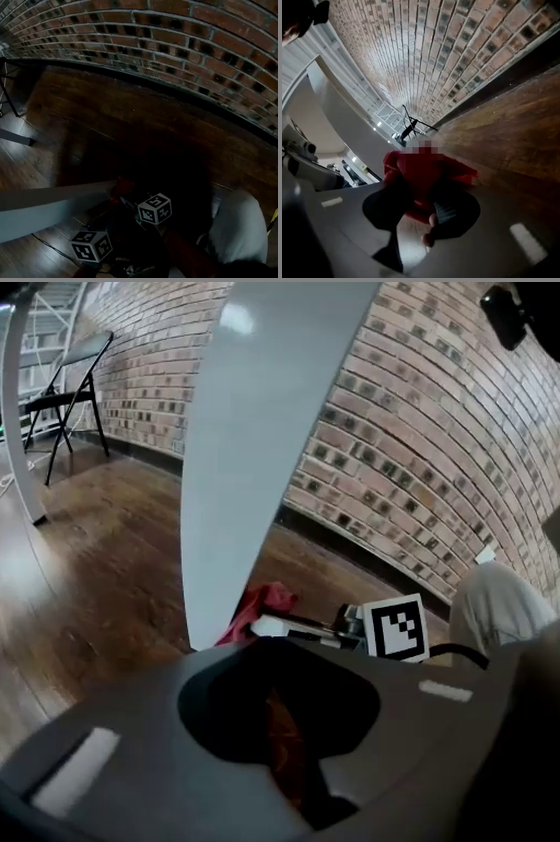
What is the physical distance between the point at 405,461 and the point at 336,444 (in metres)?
0.235

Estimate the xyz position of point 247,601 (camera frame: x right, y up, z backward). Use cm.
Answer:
(-3.3, -4.2, -16.8)

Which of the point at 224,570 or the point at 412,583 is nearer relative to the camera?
the point at 224,570

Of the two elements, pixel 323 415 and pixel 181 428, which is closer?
pixel 323 415

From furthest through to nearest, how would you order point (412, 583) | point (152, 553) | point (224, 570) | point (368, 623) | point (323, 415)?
point (412, 583)
point (323, 415)
point (152, 553)
point (368, 623)
point (224, 570)

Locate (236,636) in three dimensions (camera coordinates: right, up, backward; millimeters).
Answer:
(-47, -83, -170)

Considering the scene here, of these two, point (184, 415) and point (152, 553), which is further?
point (184, 415)

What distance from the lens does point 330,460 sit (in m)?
0.495

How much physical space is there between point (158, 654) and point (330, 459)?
694mm

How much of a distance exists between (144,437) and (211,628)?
105.6 centimetres

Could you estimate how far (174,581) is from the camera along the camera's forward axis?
33.6cm

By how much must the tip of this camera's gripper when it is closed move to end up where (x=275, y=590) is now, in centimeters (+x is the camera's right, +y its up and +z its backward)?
(-0.4, 1.9, -7.6)

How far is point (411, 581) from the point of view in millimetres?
650

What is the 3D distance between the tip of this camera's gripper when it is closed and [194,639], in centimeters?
18.7

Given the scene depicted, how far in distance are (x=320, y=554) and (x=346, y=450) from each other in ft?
1.265

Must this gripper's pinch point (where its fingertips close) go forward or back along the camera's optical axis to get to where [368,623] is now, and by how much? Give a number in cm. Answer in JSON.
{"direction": "forward", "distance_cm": 2.1}

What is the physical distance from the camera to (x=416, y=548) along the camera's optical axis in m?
0.566

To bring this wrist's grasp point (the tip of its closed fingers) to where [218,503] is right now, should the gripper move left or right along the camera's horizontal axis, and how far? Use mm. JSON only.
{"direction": "left", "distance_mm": 30}

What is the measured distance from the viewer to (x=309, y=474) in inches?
21.38

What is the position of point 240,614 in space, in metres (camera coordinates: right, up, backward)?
(-0.040, -0.054, -0.162)

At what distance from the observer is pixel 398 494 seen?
1.599 ft

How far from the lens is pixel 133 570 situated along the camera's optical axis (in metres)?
0.308

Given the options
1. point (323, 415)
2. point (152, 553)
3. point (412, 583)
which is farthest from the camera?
point (412, 583)

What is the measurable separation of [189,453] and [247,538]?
5.1cm

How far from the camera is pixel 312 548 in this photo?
65.2cm

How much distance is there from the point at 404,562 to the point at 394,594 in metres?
0.150

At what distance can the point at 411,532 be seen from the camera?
1.784 feet
